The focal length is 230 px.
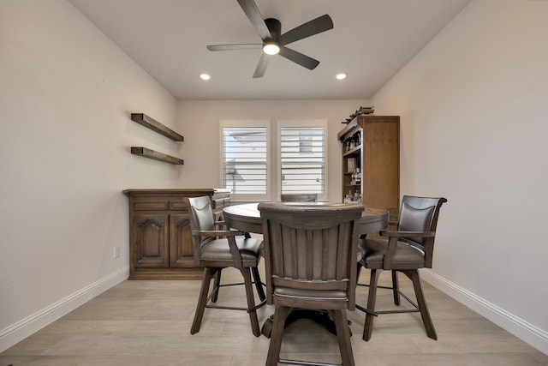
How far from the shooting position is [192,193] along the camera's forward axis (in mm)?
2559

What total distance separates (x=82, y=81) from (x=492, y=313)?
390 cm

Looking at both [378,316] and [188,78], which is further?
[188,78]

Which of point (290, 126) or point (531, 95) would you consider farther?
point (290, 126)

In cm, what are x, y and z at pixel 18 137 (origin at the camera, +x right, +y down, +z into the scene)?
(-172, -31, 154)

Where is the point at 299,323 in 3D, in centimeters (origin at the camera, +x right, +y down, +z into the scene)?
(19, 105, 170)

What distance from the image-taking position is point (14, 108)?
152 centimetres

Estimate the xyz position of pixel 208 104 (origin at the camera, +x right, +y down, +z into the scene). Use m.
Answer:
(-1.18, -1.42, 4.12)

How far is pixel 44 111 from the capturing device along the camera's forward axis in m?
1.70

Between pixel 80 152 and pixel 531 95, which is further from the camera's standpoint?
pixel 80 152

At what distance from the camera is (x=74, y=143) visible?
1953 mm

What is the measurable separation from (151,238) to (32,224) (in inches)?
42.4

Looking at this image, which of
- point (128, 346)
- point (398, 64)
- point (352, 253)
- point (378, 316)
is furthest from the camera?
point (398, 64)

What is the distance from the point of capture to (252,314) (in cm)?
158

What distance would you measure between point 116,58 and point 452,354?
3.89 metres

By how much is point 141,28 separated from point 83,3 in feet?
1.45

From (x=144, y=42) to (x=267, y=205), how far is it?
2.48 m

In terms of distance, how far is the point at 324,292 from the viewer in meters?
1.11

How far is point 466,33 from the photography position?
2.02m

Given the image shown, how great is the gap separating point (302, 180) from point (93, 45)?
10.6 ft

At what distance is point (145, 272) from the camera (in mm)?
2572

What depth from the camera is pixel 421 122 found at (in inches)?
104

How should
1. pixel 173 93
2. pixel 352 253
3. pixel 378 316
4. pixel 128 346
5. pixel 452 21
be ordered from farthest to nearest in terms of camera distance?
pixel 173 93, pixel 452 21, pixel 378 316, pixel 128 346, pixel 352 253
